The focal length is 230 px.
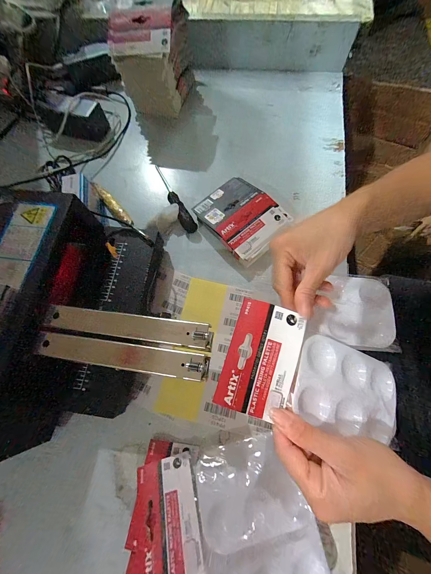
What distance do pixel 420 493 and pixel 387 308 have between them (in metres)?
0.18

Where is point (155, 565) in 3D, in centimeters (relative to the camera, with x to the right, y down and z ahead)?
(-5.8, 26.9, 21.9)

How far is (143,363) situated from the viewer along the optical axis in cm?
22.6

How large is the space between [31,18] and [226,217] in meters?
0.62

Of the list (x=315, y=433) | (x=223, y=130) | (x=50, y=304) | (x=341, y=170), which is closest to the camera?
(x=315, y=433)

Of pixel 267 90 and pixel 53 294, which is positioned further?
pixel 267 90

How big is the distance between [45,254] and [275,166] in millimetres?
408

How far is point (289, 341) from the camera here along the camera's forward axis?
212mm

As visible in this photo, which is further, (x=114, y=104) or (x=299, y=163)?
(x=114, y=104)

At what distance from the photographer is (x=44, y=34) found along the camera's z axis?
0.49 metres

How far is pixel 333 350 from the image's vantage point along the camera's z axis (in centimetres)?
22.3

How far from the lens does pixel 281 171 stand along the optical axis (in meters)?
0.43

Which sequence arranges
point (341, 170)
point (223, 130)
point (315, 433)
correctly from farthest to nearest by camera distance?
point (223, 130) → point (341, 170) → point (315, 433)

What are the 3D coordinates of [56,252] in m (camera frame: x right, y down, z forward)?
(-0.200, -0.043, 0.285)

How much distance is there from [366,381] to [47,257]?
0.38 meters

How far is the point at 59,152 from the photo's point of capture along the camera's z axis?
1.548 feet

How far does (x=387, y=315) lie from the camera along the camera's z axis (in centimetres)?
27.4

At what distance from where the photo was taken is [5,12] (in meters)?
0.46

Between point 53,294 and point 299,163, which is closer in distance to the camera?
point 53,294

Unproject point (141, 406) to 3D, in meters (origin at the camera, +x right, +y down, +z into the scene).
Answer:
(-0.102, 0.165, 0.312)

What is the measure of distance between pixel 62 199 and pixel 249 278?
0.920ft

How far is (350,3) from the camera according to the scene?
468 millimetres

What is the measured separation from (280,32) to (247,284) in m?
0.53
